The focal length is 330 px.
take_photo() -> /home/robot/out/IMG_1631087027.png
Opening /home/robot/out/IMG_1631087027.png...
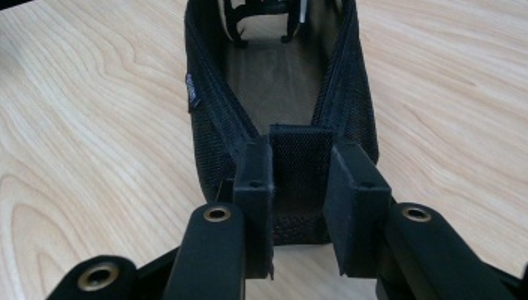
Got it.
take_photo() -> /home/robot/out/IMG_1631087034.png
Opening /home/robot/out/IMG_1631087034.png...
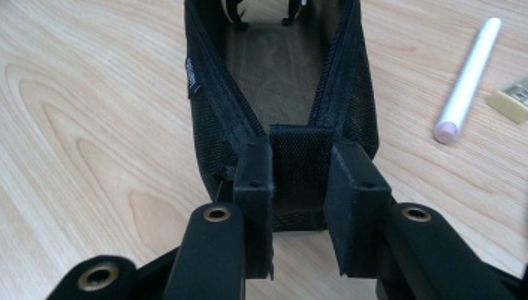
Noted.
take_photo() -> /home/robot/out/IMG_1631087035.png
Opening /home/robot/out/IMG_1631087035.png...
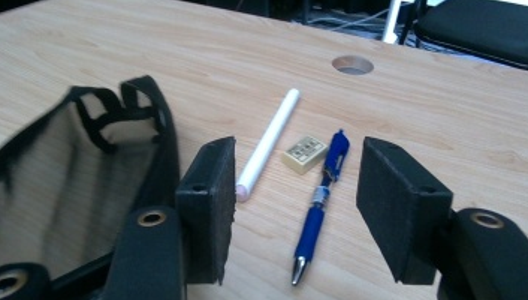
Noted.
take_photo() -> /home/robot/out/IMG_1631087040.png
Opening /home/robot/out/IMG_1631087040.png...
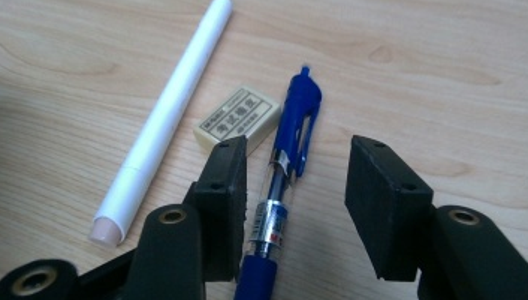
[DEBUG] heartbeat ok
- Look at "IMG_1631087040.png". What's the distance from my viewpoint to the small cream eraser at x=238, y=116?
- 0.137 metres.
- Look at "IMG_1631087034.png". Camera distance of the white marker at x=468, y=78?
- 0.214 metres.
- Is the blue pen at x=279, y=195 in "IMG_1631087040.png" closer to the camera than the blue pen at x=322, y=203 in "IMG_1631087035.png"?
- Yes.
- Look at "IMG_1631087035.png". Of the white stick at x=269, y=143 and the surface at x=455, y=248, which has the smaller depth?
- The surface at x=455, y=248.
